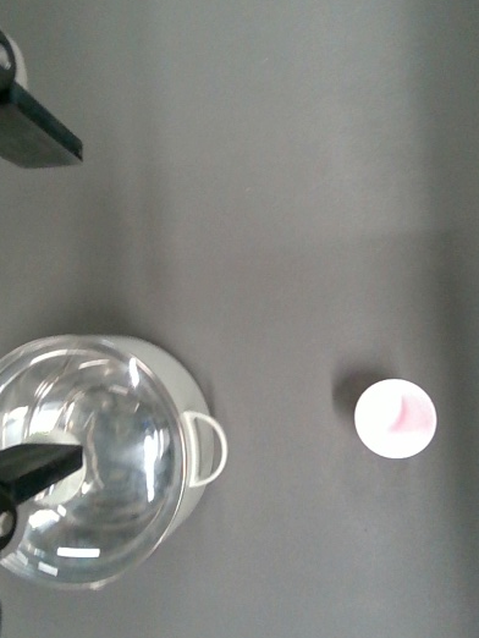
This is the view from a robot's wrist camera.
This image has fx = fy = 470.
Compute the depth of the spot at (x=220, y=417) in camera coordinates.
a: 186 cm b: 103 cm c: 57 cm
c: 57 cm
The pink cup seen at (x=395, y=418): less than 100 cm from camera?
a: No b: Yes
b: Yes
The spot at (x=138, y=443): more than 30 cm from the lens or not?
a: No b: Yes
b: Yes
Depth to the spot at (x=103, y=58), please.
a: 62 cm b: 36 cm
a: 62 cm
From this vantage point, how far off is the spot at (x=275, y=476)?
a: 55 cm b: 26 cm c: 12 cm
a: 55 cm
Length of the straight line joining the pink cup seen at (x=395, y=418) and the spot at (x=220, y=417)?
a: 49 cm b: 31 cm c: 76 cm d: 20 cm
d: 20 cm
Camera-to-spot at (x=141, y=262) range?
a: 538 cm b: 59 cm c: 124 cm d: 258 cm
b: 59 cm
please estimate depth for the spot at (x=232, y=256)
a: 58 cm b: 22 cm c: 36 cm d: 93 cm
a: 58 cm
